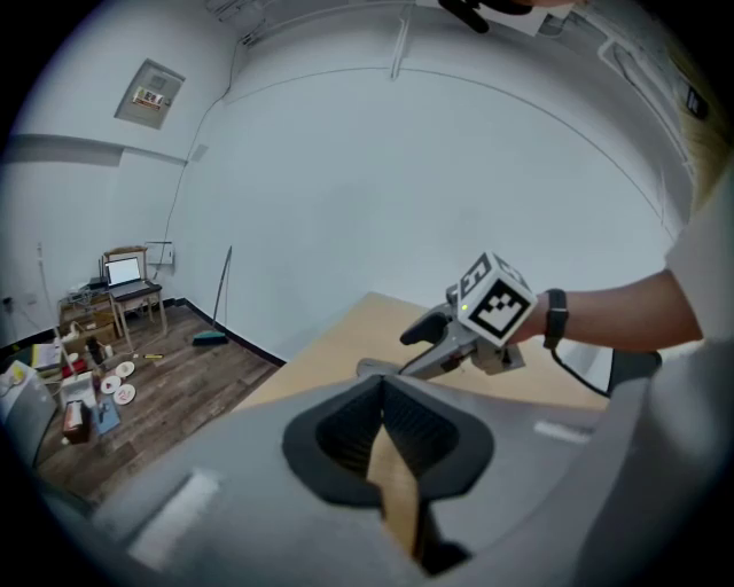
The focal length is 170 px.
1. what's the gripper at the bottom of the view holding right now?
it doesn't look like it's holding anything.
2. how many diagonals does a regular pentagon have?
a regular pentagon has five diagonals.
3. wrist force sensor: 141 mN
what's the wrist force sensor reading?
it's reading 141 mN.
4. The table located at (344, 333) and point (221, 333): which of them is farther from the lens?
Point (221, 333)
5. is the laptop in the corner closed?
no, it's open
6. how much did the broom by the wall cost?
i can't tell the broom's price from a photo.
